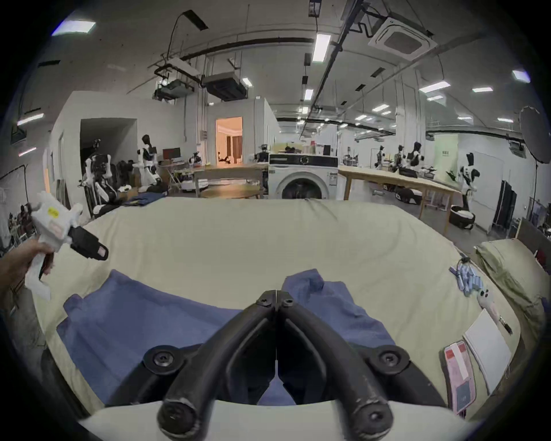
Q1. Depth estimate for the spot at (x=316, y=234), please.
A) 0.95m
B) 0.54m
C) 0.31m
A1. B) 0.54m

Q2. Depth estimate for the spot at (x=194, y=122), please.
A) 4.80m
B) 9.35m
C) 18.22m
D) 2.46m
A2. A) 4.80m

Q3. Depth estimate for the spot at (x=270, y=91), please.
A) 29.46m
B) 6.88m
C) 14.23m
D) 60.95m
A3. B) 6.88m

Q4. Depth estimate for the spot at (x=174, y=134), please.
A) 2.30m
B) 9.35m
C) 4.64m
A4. C) 4.64m

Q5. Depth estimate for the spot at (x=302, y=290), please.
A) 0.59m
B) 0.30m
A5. B) 0.30m

